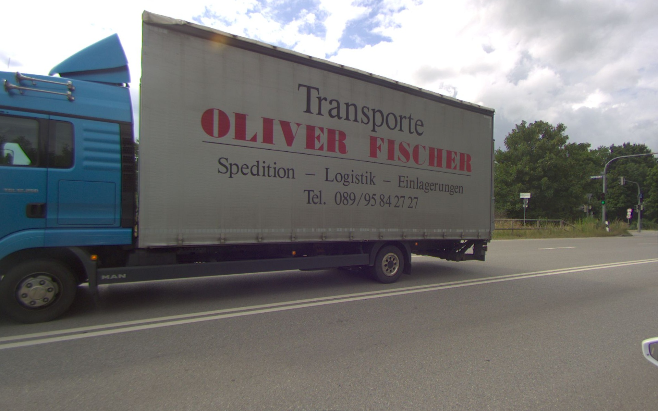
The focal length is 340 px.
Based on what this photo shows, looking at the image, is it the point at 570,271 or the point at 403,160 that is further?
the point at 570,271

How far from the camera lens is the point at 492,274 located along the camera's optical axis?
787cm

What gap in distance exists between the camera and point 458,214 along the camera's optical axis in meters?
7.81

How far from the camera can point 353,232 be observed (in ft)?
20.4

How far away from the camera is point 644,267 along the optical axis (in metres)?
9.48

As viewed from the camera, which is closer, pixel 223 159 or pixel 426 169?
pixel 223 159

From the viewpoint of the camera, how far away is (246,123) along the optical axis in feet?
17.1

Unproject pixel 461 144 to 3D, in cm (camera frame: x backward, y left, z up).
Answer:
(-783, -300, 142)

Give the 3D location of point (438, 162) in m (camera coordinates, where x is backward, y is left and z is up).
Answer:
(-7.40, -2.35, 0.97)

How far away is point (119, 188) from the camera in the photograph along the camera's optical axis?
14.9 ft

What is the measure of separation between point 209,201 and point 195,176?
0.41 metres

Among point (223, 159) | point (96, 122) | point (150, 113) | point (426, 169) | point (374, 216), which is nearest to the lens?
point (96, 122)

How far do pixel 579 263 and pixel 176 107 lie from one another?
35.9 ft

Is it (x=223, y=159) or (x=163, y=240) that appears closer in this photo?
(x=163, y=240)

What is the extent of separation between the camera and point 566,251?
1281 cm

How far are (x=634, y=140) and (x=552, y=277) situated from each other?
8046 cm

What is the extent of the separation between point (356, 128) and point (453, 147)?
2723 mm

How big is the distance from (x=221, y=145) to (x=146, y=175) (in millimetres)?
1380

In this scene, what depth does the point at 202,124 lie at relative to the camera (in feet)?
16.7

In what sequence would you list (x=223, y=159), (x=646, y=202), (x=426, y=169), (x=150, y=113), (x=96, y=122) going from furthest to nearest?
1. (x=646, y=202)
2. (x=426, y=169)
3. (x=223, y=159)
4. (x=150, y=113)
5. (x=96, y=122)

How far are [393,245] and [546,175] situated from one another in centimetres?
3043

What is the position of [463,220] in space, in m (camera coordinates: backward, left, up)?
(-7.70, -3.00, -0.28)

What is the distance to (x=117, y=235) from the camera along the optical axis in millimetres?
4526
